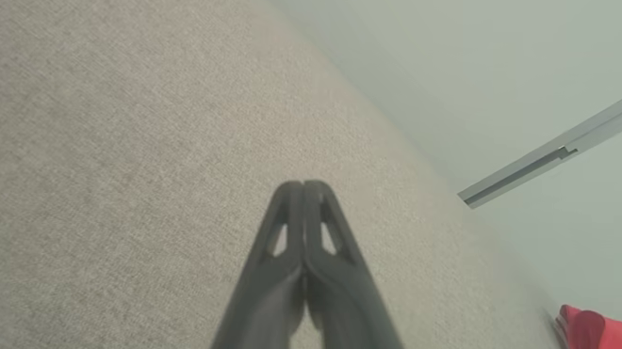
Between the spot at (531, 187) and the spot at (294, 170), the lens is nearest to the spot at (294, 170).
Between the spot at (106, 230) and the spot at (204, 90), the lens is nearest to the spot at (106, 230).
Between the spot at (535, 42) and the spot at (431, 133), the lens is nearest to the spot at (535, 42).
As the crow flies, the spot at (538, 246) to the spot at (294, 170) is 95.1 cm.
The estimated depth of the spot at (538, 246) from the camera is 107.1 cm.
